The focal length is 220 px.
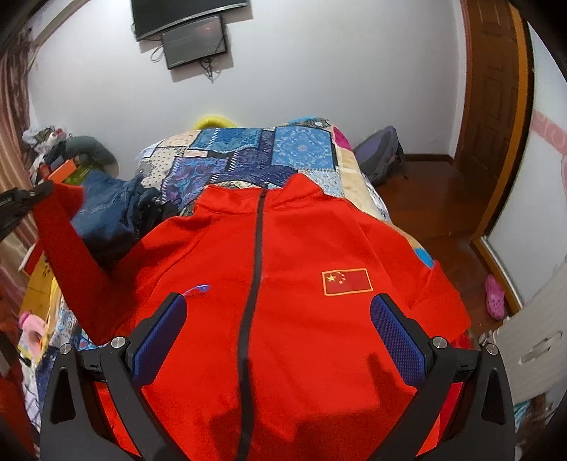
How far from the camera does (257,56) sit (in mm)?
999

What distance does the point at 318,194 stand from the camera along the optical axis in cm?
35.0

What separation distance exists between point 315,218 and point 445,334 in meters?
0.238

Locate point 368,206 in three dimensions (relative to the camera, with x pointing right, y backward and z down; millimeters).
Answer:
(234, -522, -73)

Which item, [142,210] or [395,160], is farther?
[395,160]

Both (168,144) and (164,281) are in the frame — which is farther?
(168,144)

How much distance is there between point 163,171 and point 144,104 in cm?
100.0

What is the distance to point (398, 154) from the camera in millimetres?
1277

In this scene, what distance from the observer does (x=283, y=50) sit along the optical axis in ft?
3.224

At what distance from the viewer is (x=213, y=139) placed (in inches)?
28.02

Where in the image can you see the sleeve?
(59, 227)

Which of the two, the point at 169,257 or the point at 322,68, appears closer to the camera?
the point at 169,257

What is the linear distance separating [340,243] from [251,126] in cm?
132.1

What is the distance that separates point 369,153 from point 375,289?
1.274 metres

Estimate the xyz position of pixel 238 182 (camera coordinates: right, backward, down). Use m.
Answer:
(-0.082, -0.461, -0.114)

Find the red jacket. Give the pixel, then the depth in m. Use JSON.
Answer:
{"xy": [283, 301], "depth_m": 0.235}

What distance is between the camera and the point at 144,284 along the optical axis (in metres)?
0.323

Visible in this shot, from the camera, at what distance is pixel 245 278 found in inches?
10.97

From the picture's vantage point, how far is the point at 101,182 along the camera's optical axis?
401mm
